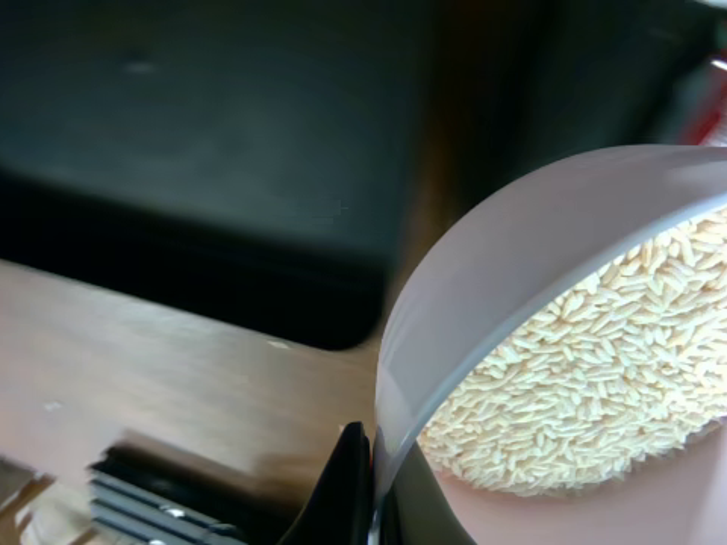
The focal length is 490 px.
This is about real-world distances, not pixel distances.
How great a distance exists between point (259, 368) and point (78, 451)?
0.603 feet

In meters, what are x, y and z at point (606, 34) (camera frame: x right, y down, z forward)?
(0.083, -0.081, 0.163)

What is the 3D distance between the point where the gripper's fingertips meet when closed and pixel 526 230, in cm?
5.0

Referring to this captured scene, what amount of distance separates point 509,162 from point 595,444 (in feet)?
0.34

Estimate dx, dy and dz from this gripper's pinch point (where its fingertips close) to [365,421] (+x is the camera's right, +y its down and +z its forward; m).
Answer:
(-0.001, 0.047, 0.171)

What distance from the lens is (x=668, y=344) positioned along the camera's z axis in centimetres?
12.8

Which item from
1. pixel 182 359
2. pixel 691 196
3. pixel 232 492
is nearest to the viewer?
pixel 691 196

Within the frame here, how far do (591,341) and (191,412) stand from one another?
25.2 cm

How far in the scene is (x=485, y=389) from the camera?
0.13 meters

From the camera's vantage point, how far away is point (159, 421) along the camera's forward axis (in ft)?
1.05

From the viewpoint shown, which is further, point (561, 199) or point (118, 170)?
point (118, 170)

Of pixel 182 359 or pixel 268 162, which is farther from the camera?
pixel 182 359

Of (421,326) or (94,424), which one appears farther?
(94,424)

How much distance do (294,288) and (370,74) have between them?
103mm

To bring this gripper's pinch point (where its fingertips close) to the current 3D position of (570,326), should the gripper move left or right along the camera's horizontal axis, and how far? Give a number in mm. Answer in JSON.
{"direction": "right", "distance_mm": 52}

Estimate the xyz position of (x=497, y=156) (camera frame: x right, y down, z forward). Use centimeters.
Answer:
(5.2, -4.5, 18.8)

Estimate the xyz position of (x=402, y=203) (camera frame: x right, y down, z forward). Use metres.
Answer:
(0.017, -0.029, 0.207)

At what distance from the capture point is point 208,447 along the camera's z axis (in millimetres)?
314

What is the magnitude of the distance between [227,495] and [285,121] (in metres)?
0.25

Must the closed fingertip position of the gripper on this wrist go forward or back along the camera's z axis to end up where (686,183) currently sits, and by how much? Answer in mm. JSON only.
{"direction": "back", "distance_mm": 25}

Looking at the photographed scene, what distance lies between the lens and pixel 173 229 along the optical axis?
0.815 feet

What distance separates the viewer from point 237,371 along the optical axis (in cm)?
28.1

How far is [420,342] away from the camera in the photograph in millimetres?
89

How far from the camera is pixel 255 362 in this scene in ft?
0.90

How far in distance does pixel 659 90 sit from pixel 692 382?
0.324 ft

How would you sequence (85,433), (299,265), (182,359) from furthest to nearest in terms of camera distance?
(85,433)
(182,359)
(299,265)

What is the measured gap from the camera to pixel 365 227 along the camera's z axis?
217mm
